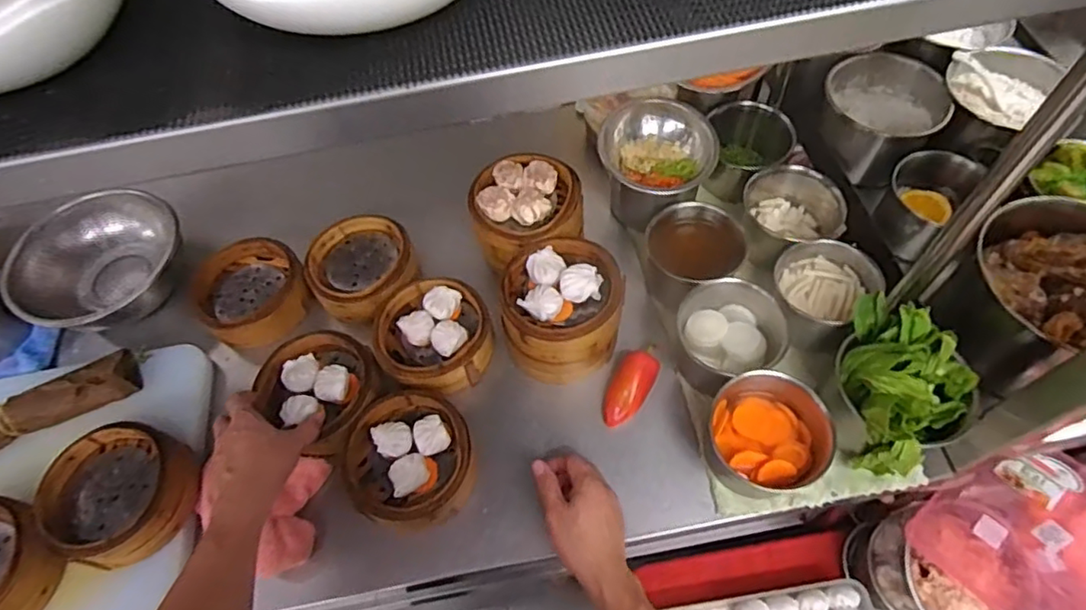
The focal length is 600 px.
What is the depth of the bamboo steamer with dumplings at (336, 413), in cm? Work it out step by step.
Endpoints: (368, 347), (303, 454)
Real span ≈ 15.2 cm
Span in pixels = √((368 - 303)² + (454 - 347)²) = 125 px
Distance from the camera = focal length × real span / span in pixels = 600 × 15.2 / 125 = 73.0 cm
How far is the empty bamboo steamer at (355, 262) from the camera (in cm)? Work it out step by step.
Endpoints: (317, 301), (400, 224)
Real span ≈ 15.6 cm
Span in pixels = √((400 - 317)² + (301 - 224)²) = 113 px
Distance from the camera = focal length × real span / span in pixels = 600 × 15.6 / 113 = 82.8 cm
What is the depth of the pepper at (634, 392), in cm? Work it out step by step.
Endpoints: (650, 347), (610, 427)
Real span ≈ 10.9 cm
Span in pixels = √((650 - 610)² + (427 - 347)²) = 89 px
Distance from the camera = focal length × real span / span in pixels = 600 × 10.9 / 89 = 73.5 cm
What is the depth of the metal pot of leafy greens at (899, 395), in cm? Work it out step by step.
Endpoints: (880, 293), (880, 474)
Real span ≈ 19.2 cm
Span in pixels = 474 - 293 = 181 px
Distance from the camera = focal length × real span / span in pixels = 600 × 19.2 / 181 = 63.6 cm
